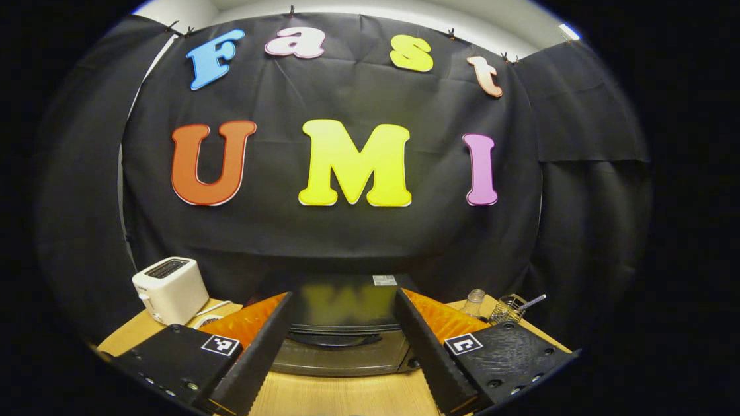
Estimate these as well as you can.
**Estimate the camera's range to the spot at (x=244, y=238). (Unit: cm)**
I'd estimate 50.5 cm.

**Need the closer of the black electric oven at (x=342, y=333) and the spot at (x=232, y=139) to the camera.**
That would be the black electric oven at (x=342, y=333).

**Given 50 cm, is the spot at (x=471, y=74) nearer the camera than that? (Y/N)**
N

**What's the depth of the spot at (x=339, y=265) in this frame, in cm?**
About 57.2 cm.

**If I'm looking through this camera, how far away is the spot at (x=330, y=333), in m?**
0.222 m from the camera.

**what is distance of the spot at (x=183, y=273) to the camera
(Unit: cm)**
33.1 cm from the camera.

